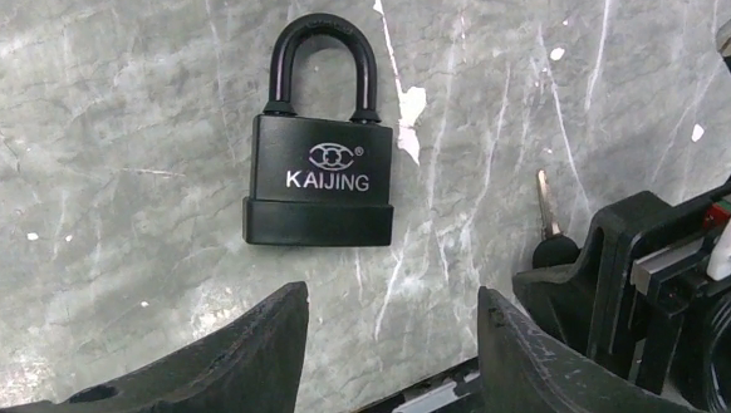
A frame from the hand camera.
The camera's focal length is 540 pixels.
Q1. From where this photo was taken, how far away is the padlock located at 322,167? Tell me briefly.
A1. 20.4 cm.

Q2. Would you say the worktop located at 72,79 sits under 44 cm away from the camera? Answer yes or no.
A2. Yes.

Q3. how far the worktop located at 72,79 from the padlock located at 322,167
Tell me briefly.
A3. Just about 9.1 cm.

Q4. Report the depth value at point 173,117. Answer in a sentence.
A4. The camera is 21.1 cm from point 173,117.

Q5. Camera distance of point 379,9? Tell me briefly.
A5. Approximately 23.0 cm.

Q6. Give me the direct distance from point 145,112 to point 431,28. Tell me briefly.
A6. approx 12.1 cm

